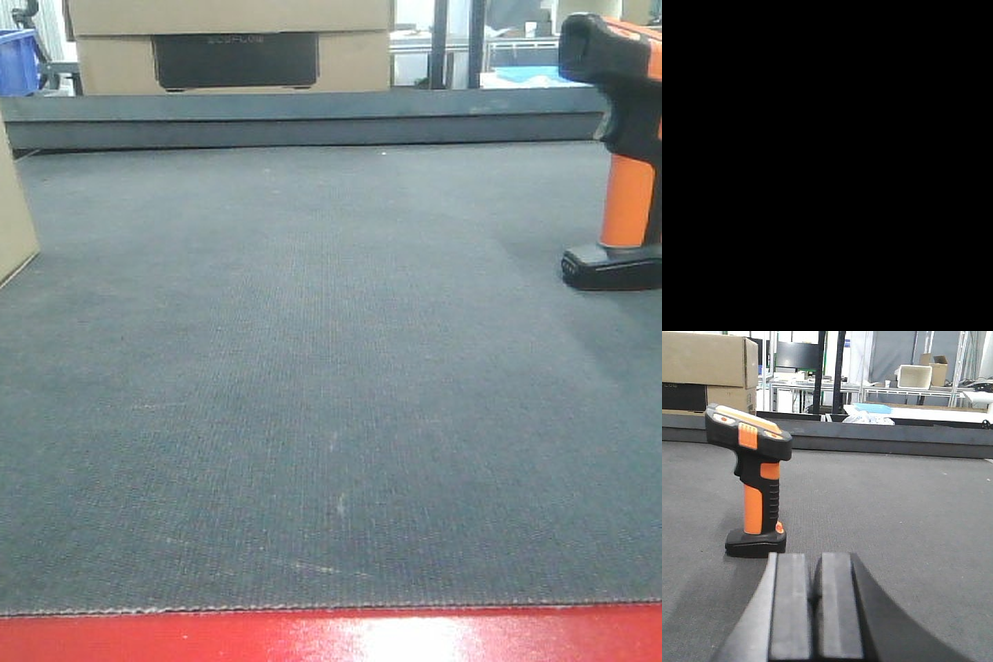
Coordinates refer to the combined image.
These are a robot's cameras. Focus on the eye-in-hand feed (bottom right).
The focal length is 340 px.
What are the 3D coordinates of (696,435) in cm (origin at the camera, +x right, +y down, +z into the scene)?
(-38.1, -17.7, 96.9)

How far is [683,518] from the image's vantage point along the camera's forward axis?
520 millimetres

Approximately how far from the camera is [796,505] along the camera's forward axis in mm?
605

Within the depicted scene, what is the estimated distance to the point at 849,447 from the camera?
100.6cm

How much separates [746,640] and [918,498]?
2.075 ft

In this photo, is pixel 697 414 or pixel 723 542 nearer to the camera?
pixel 723 542

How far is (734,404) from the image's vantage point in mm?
984

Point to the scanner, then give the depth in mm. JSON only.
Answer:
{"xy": [754, 490], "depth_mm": 415}

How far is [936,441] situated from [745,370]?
588 mm

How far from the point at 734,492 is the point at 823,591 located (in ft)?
1.89

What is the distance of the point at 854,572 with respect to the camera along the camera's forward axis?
102 mm

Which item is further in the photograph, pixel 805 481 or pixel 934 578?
pixel 805 481

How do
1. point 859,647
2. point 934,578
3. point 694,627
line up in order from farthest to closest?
point 934,578 → point 694,627 → point 859,647

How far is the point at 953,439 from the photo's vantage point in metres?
1.00

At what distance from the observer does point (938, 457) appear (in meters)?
1.00

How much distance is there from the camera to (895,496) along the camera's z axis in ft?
2.23

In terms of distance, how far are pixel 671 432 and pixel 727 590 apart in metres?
0.74

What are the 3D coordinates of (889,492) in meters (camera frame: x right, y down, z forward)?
(0.125, -0.008, 0.696)
